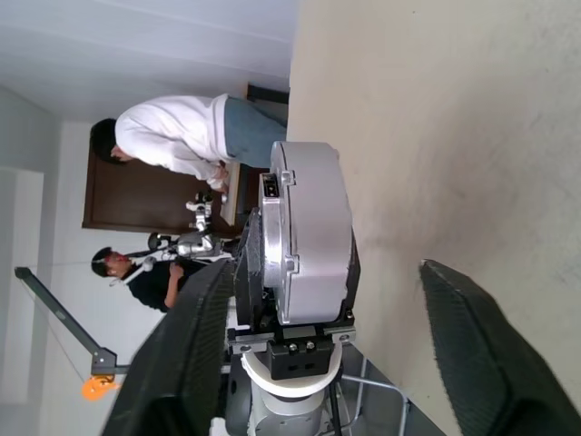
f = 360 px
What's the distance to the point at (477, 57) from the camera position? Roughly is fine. Roughly 22cm.
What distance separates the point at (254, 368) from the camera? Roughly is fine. Roughly 20cm.
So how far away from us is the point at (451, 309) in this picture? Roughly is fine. 9cm or so.
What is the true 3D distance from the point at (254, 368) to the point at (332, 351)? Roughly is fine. About 4cm, straight-line.
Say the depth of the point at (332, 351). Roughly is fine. That's 20cm.
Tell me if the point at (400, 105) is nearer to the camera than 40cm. Yes.
